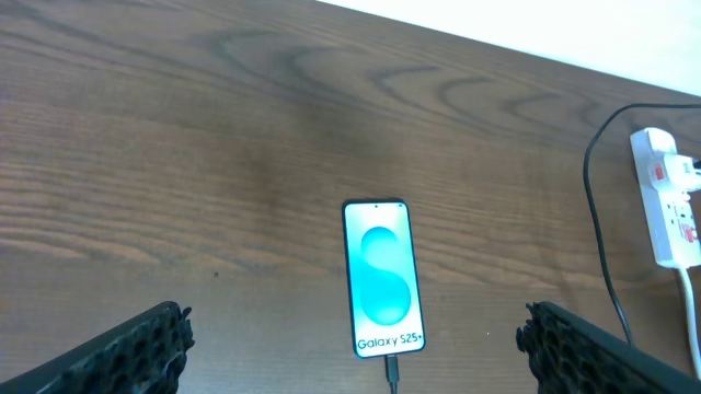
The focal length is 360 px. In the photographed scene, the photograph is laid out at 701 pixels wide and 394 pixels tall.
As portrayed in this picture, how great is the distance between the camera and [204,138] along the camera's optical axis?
370mm

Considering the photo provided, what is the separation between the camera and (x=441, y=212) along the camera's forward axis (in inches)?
16.56

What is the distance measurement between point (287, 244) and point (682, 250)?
1.722 ft

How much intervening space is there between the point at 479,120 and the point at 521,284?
0.216 metres

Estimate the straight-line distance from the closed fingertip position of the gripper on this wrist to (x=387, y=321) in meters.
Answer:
0.280

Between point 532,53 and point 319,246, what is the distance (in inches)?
17.73

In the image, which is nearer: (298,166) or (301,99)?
(298,166)

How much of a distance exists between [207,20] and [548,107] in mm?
475

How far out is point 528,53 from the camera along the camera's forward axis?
0.542 metres

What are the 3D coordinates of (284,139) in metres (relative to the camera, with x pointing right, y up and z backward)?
(-0.076, 0.064, -0.394)

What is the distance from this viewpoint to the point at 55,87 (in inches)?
13.59

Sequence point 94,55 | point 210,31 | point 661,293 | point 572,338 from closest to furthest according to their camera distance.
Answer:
1. point 572,338
2. point 94,55
3. point 210,31
4. point 661,293

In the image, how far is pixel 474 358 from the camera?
1.251ft

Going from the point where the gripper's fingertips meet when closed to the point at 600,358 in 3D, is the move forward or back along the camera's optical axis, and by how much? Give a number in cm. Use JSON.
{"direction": "back", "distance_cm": 2.7}

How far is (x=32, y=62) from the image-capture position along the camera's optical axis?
1.135ft

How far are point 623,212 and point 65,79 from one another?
27.59 inches

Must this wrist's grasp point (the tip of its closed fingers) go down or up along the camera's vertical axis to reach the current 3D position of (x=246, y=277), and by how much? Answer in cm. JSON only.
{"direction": "down", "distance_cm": 4.4}

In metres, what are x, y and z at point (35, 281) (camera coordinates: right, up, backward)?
(-0.268, -0.071, -0.297)

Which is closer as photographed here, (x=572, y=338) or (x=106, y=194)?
(x=572, y=338)

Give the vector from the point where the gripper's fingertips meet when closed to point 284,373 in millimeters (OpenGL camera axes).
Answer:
(-63, -130, -233)

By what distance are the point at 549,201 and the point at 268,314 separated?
37.9cm

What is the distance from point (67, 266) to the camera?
0.306 m

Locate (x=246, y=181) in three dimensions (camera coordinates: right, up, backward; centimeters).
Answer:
(-11.0, 1.7, -37.0)

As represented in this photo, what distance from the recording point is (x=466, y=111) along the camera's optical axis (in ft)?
1.560

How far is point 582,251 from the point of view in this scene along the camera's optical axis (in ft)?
1.513

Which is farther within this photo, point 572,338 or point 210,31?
point 210,31

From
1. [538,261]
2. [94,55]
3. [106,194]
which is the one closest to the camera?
[106,194]
